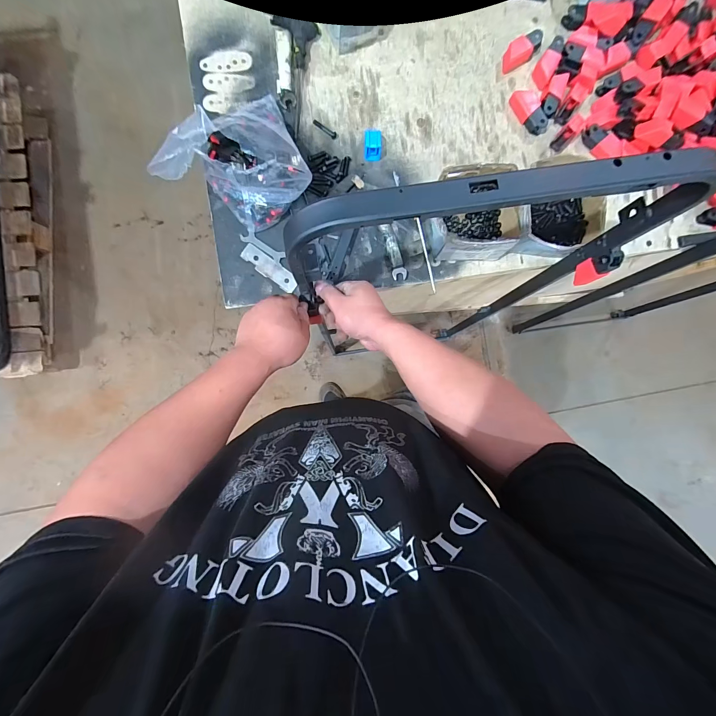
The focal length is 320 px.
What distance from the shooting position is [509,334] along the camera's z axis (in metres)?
1.494

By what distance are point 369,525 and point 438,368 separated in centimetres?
20.5

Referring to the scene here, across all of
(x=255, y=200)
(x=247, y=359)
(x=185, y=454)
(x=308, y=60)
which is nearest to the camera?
(x=185, y=454)

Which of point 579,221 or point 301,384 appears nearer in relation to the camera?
point 579,221

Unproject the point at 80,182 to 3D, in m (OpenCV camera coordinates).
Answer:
(-1.206, -0.759, 1.424)

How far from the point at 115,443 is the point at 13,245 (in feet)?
4.972

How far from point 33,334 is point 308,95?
4.475 ft

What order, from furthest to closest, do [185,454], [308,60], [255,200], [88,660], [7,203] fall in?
[7,203] > [308,60] > [255,200] > [185,454] > [88,660]

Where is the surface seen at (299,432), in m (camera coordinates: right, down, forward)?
(-0.060, 0.079, 0.337)

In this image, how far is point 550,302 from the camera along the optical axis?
145.1cm

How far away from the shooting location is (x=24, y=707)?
5.58 inches

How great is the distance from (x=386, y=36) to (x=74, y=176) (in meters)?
1.514

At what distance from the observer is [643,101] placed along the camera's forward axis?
2.156 ft

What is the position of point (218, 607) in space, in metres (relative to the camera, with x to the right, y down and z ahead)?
(-0.077, 0.139, 0.179)

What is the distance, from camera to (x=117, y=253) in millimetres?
1378

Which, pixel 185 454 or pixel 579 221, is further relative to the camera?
pixel 579 221

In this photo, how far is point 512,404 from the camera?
0.336 m

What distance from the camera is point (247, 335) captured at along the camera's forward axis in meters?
0.409

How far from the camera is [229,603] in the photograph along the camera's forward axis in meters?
0.182

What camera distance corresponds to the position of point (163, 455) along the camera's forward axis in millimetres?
306

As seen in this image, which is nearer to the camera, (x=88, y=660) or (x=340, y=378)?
(x=88, y=660)

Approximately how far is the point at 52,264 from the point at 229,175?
1406 mm

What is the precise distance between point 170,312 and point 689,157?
1559 mm
